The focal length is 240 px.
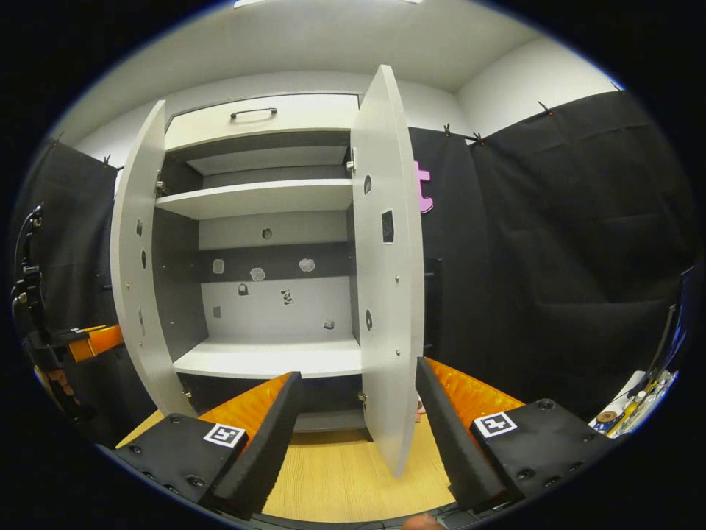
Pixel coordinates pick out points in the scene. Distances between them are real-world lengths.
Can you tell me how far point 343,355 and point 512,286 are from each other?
79.4 centimetres

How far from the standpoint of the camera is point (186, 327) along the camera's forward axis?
24.79 inches

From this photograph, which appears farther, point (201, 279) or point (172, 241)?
point (201, 279)

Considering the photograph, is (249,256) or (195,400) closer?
(195,400)

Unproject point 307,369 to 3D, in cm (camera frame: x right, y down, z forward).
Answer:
(-12.4, 32.5, 57.8)

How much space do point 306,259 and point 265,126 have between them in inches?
23.16

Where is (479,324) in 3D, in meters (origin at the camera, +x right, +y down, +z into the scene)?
(0.578, 0.304, 0.936)

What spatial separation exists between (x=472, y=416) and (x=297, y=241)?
2.948 feet

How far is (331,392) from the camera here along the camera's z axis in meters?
0.72

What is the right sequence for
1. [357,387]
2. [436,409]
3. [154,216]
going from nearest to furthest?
[436,409]
[154,216]
[357,387]

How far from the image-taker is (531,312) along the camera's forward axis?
0.79m

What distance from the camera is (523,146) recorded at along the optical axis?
0.74 meters

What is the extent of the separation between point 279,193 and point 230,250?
1.420 ft

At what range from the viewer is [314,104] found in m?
0.48

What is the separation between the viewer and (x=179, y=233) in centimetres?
62.3

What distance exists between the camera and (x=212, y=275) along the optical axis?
82.8 cm

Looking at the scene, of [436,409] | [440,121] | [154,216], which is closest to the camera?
[436,409]

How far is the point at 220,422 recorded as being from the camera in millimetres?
69

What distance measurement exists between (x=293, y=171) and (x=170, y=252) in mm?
540

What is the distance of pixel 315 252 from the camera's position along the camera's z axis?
92.9cm

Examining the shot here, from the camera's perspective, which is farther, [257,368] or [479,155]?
[479,155]

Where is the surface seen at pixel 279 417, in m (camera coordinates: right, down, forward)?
(-0.034, 0.080, 0.084)

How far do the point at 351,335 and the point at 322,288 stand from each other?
0.25m
